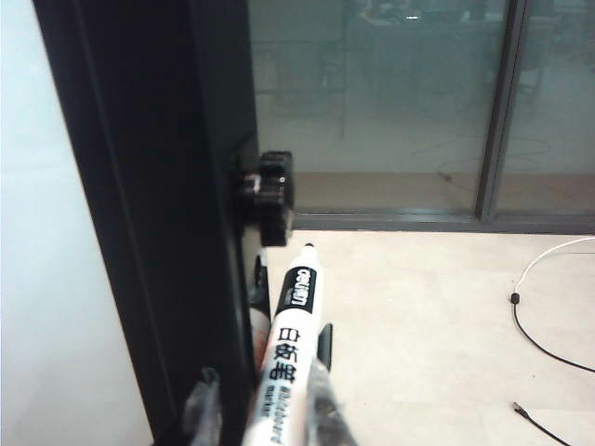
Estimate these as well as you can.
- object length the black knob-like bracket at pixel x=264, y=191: 0.8 inches
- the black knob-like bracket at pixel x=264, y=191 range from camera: 3.5 inches
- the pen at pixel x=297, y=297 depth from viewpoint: 5.3 inches
